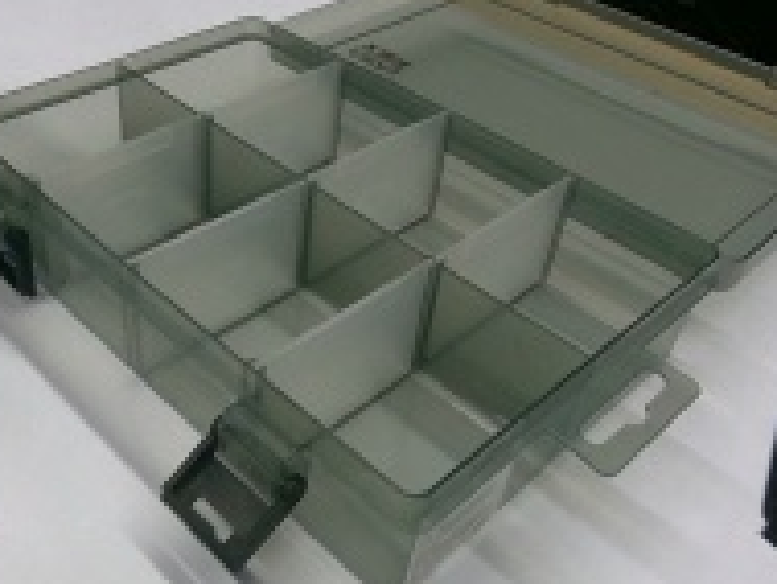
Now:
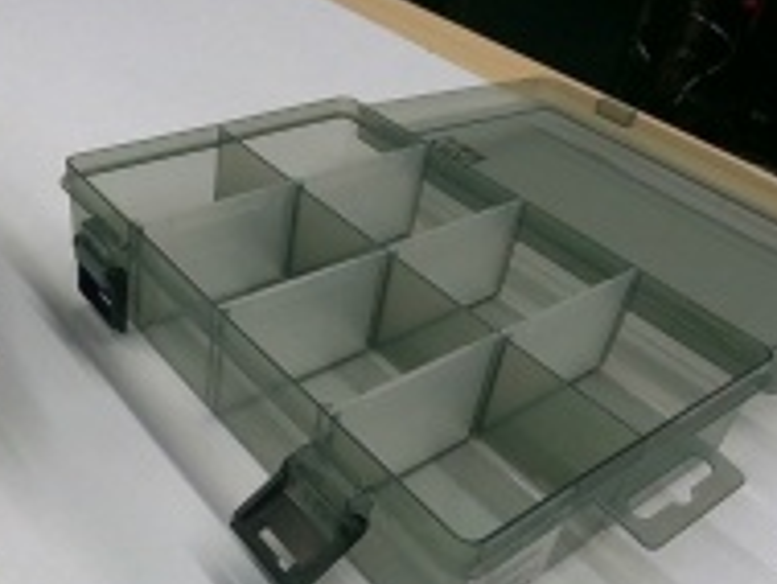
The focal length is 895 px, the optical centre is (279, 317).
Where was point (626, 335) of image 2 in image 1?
[568, 243]
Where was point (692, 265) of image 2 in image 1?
[630, 162]
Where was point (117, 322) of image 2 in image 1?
[25, 287]
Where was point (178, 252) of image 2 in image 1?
[80, 206]
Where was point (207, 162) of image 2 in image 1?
[108, 101]
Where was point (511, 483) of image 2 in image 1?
[461, 416]
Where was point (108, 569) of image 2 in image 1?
[35, 559]
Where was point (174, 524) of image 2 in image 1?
[104, 501]
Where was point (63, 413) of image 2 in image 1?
out of view
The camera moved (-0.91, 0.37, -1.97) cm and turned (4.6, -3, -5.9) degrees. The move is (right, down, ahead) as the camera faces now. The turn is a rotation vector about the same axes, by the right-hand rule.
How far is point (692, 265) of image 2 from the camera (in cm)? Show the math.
In image 1: (630, 162)
Lens distortion: small
Without the rotation = (630, 162) rotated by (-4.6, 3, 5.9) degrees = (692, 272)
Disparity in y = 272 − 265 = 7 px, too small to triangulate
Estimated depth ≈ 36.5 cm
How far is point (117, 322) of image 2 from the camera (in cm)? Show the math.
In image 1: (25, 287)
Lens distortion: small
Without the rotation = (25, 287) rotated by (-4.6, 3, 5.9) degrees = (76, 335)
Disparity in x = 76 − 117 = -41 px
Pixels from centre = 76 − 279 = -203 px
Depth = (focal length × move right − pixels from centre × move ahead) ÷ disparity = (895 × (-0.91) − (-203) × (-1.97)) ÷ (-41) = (-814.45 − 399.91) ÷ (-41) = -1214.36 ÷ (-41) = 29.6 cm
